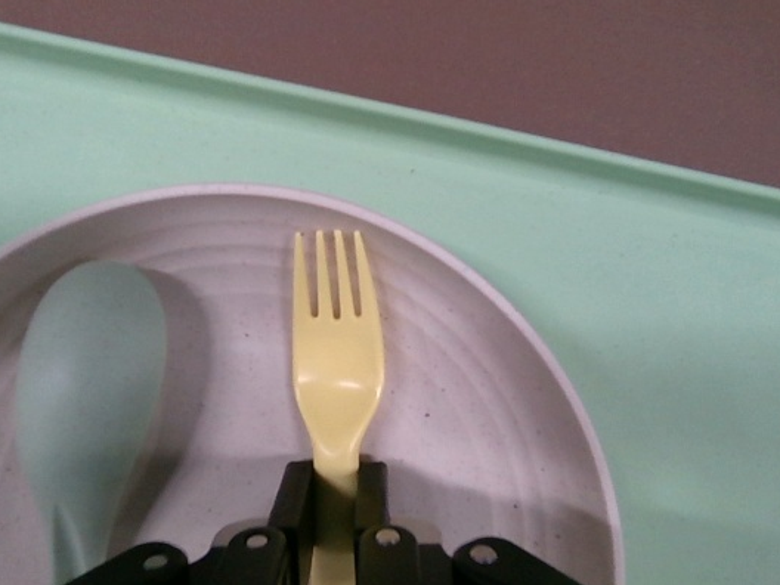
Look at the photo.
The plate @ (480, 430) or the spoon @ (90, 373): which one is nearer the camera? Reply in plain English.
Of the two, the plate @ (480, 430) and the spoon @ (90, 373), the one nearest the camera is the spoon.

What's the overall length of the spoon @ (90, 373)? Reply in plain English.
Based on the photo, the length of the spoon @ (90, 373) is estimated at 3.1 inches.

